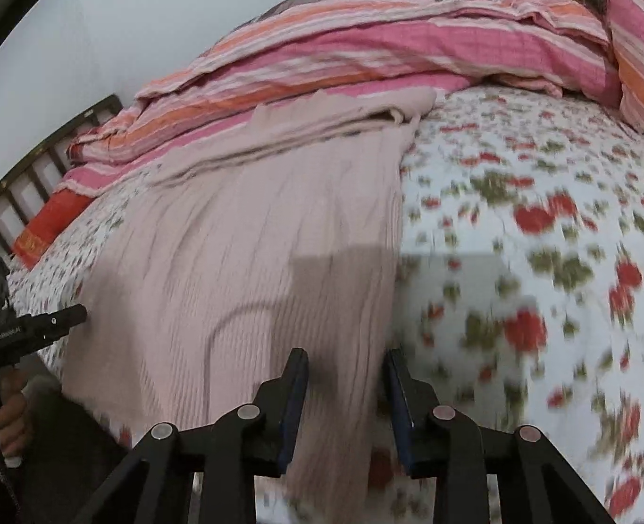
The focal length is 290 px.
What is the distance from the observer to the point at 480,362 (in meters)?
0.099

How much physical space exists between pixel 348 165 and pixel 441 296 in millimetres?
132

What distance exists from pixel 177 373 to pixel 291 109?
44.1 cm

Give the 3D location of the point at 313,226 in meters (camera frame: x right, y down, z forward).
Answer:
(-0.005, -0.021, 0.172)

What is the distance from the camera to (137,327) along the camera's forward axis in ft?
0.597

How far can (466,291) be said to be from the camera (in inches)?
4.54

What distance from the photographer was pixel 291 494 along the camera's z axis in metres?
0.101

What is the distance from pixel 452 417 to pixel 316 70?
1.827ft

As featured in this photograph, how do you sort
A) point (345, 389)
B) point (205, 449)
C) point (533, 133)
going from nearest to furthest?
point (205, 449)
point (345, 389)
point (533, 133)

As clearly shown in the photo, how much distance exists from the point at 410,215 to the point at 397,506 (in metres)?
0.143

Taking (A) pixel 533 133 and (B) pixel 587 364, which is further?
(A) pixel 533 133

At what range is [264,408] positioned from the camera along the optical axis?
0.077 metres

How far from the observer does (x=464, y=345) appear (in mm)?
104

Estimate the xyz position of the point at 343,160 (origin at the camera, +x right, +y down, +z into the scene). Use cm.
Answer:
(1.6, -8.0, 22.0)

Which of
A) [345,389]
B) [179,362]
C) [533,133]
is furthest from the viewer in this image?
[533,133]

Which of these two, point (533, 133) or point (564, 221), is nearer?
point (564, 221)

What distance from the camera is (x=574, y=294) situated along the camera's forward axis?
0.091 metres

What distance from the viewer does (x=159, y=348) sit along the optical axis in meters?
0.155

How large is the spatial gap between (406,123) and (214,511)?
305 mm

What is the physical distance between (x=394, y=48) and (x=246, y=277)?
45.3 centimetres

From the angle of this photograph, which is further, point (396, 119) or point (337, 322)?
point (396, 119)

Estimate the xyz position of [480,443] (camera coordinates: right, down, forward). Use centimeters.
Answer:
(4.0, 4.6, 5.5)

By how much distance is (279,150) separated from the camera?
0.983 feet
